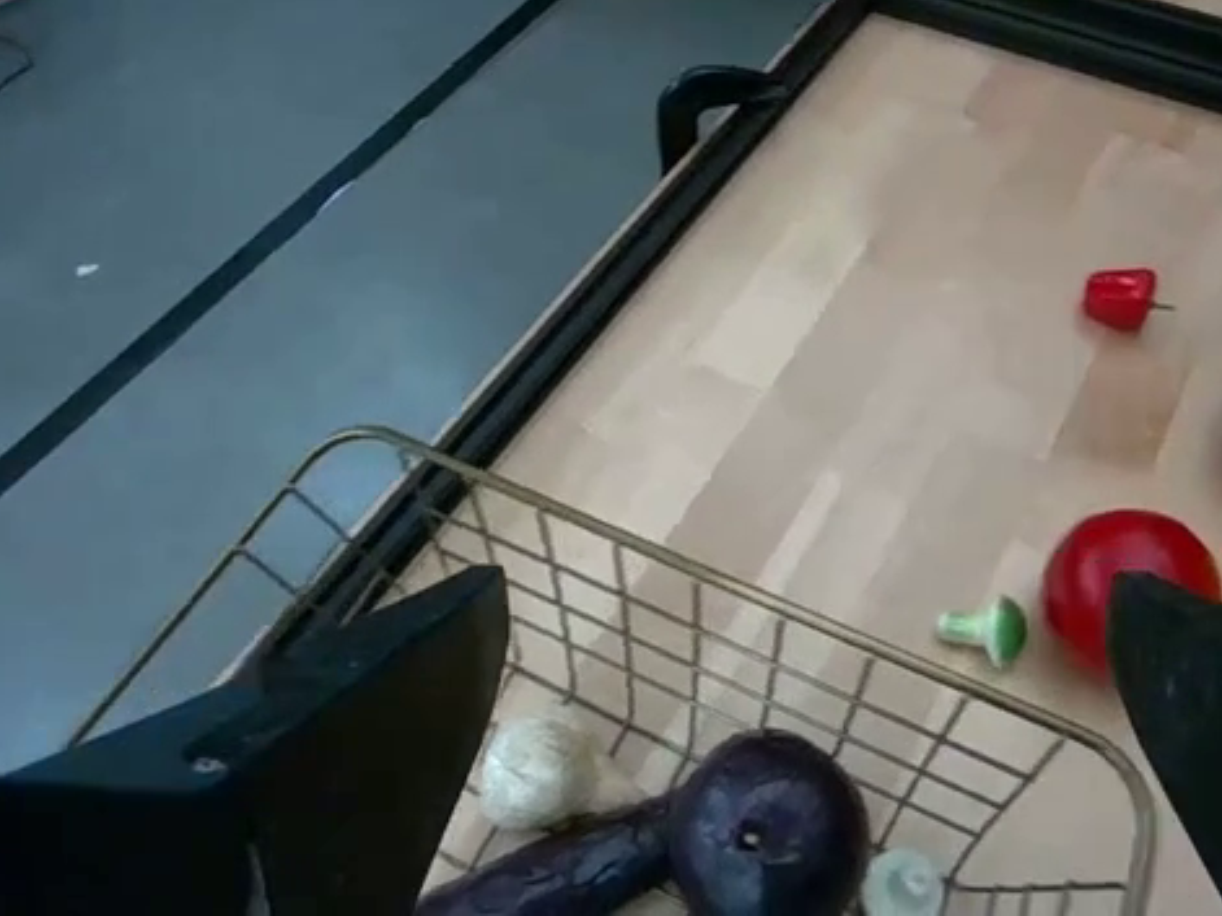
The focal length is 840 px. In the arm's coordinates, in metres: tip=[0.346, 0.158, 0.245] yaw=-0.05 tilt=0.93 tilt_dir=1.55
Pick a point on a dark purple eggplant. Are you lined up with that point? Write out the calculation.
Dark purple eggplant: at (769, 823)
Going straight down, the gripper lands at: (800, 841)
Offset right in the image ≈ -0.010 m
Offset up in the image ≈ 0.005 m
Image right, in the arm's axes = (cos(yaw), sin(yaw)) = (cos(-0.05), sin(-0.05)) = (0.999, -0.050)
Image up, in the arm's axes = (-sin(yaw), cos(yaw)) = (0.050, 0.999)
Move = offset right * image right + offset up * image up = -0.010 * (0.999, -0.050) + 0.005 * (0.050, 0.999) = (-0.010, 0.005) m
Target = tip + move = (0.346, 0.158) + (-0.010, 0.005) = (0.336, 0.163) m
Distance to move = sqrt((-0.010)^2 + 0.005^2) = 0.011 m
Lined up (within 0.02 m)? 0.011 < 0.02, so yes
